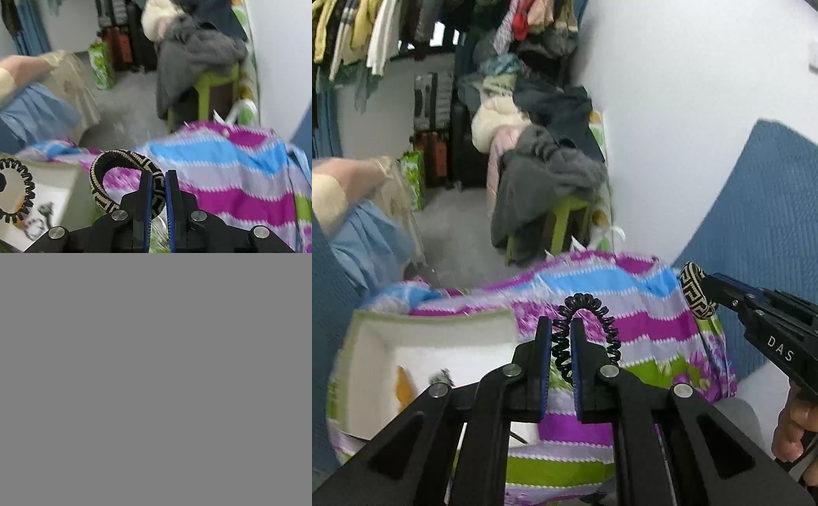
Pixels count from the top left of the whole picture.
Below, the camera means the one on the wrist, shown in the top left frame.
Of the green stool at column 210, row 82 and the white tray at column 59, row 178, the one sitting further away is the green stool.
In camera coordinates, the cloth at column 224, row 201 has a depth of 35.2 centimetres.
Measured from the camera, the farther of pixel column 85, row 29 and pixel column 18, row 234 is pixel column 85, row 29.
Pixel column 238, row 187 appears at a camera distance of 36.0 centimetres.
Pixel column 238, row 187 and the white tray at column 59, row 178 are 35.7 centimetres apart.
